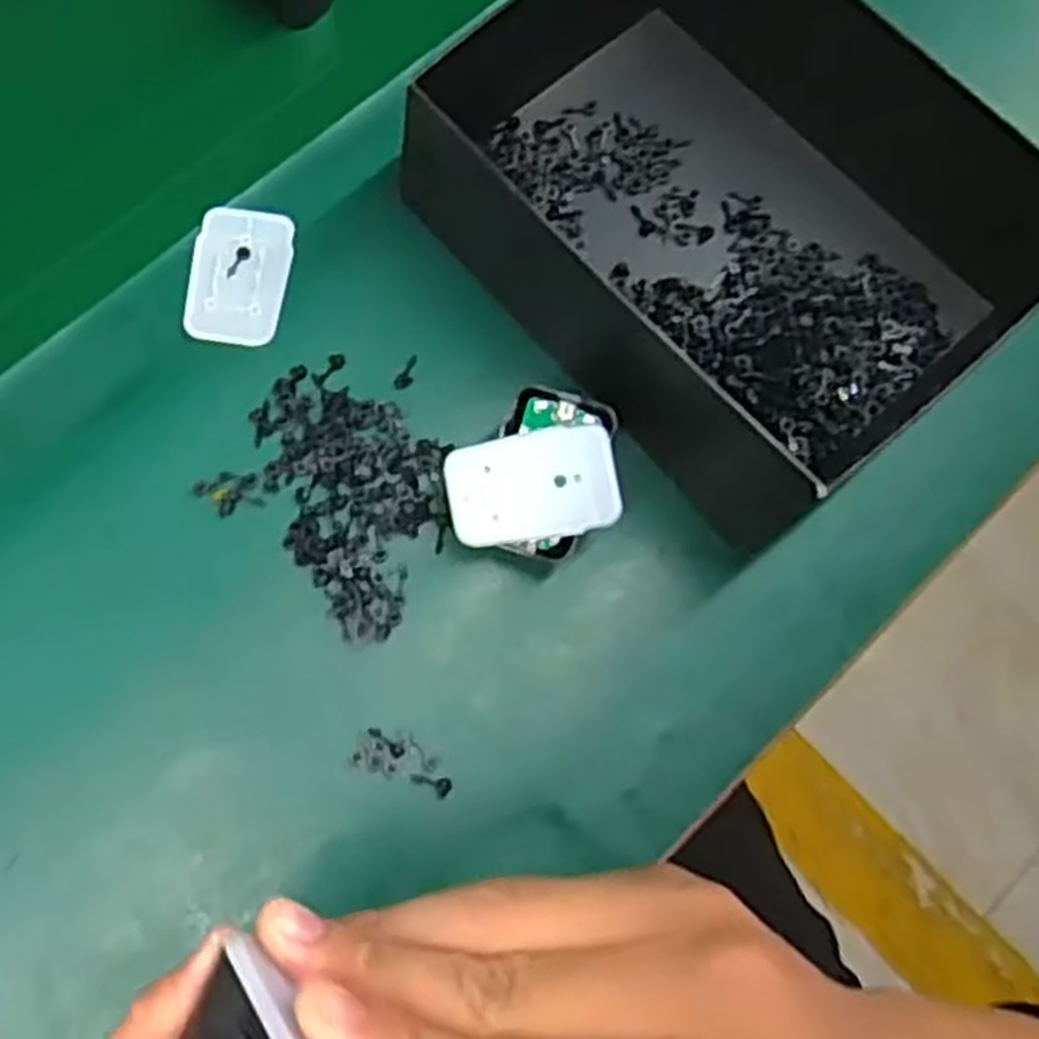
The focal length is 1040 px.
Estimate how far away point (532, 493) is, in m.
0.429
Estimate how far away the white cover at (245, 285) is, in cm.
48.9
